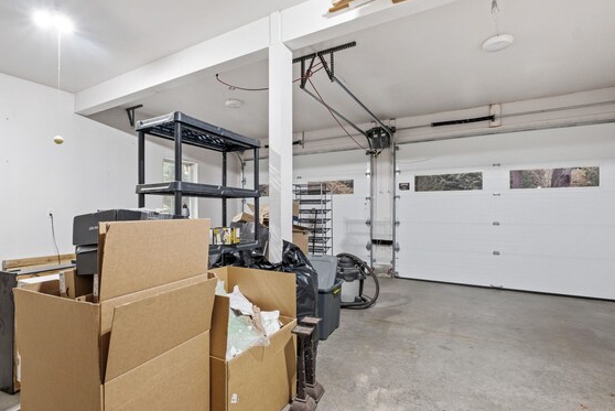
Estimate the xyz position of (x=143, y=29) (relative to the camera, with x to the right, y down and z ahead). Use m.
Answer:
(-1.58, -1.69, 2.96)

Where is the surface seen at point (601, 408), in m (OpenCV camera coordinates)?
(1.81, 1.25, 1.96)

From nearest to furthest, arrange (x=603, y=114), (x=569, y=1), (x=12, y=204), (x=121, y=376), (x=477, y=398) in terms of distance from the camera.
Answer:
(x=121, y=376) → (x=477, y=398) → (x=569, y=1) → (x=12, y=204) → (x=603, y=114)

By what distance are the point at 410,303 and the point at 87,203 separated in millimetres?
4972

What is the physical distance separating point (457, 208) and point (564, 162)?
60.5 inches

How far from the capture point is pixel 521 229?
16.3 ft

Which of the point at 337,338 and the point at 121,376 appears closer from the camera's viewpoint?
the point at 121,376

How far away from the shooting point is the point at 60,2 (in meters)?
2.53

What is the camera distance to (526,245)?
4.92 meters

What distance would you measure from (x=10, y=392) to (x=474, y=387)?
123 inches

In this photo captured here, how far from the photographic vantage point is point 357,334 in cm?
304

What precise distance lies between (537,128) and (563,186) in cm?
95

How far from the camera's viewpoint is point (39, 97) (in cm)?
415

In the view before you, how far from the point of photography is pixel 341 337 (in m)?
2.96

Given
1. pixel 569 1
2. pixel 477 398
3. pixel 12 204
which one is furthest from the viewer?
pixel 12 204

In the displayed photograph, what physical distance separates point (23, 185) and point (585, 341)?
262 inches

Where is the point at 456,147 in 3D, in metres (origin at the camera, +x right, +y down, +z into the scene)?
(2.53, -0.99, 5.44)

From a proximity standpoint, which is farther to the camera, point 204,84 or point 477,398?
point 204,84

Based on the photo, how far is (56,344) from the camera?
1.05 meters

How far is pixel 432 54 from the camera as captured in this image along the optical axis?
11.7 ft

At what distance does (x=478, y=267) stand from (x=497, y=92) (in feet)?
8.92

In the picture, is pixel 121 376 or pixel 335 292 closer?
pixel 121 376

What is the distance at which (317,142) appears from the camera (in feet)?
22.0
